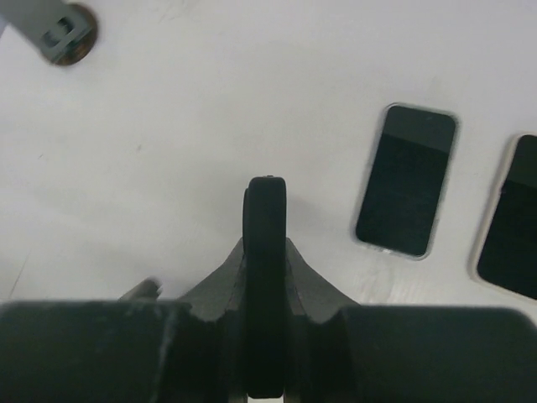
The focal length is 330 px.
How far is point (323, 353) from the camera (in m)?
0.047
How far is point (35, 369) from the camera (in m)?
0.030
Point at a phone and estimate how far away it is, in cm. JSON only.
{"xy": [399, 206], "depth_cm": 31.8}
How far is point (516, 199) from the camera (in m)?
0.297
